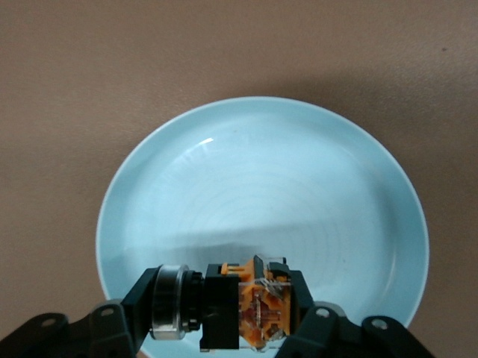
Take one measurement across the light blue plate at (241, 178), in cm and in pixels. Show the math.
Real size ≈ 16.8 cm
Edges: (108, 189), (424, 221)
Size in pixels = √((424 - 108)² + (221 - 189)²) = 318 px
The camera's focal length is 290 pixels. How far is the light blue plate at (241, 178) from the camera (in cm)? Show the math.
Depth = focal length · real size / size in pixels = 290 · 16.8 / 318 = 15.3 cm
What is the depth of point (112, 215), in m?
0.166
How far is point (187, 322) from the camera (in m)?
0.130
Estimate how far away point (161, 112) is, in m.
0.167
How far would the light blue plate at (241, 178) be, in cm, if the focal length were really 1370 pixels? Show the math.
Depth = focal length · real size / size in pixels = 1370 · 16.8 / 318 = 72.4 cm
